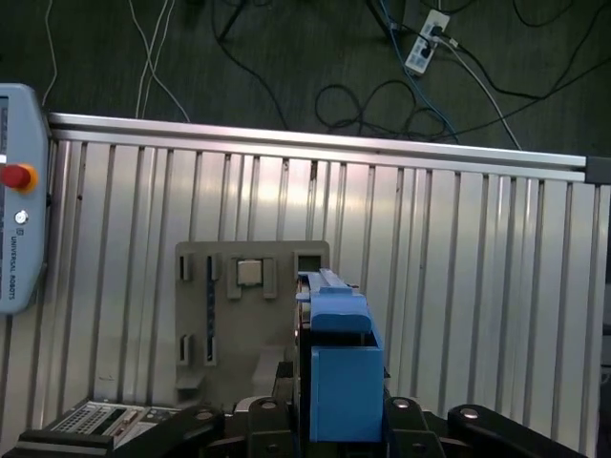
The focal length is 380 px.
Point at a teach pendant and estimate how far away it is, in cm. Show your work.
Pixel: (14, 192)
Opposite edges: (24, 85), (24, 308)
Size in the image = 308 - 85 = 223 px
Real size ~ 28.7 cm
Distance from the camera = focal length * real size / size in the image = 380 * 28.7 / 223 = 48.9 cm
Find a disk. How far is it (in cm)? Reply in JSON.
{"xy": [339, 333], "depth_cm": 11.4}
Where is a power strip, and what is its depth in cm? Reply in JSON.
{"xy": [425, 42], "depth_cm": 136.1}
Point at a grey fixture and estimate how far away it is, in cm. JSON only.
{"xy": [253, 315], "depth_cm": 50.8}
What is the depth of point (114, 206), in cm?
51.9
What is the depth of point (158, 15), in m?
1.38
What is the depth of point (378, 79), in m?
1.38
